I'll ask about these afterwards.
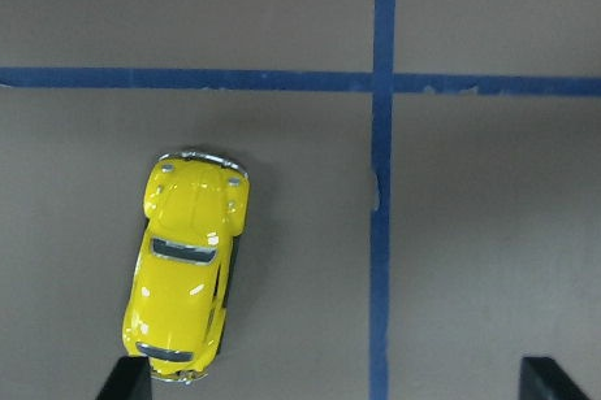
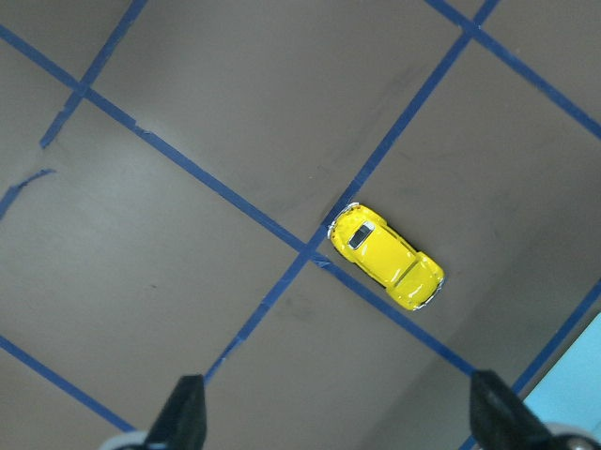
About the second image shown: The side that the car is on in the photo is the right.
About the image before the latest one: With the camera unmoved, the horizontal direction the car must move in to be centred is right.
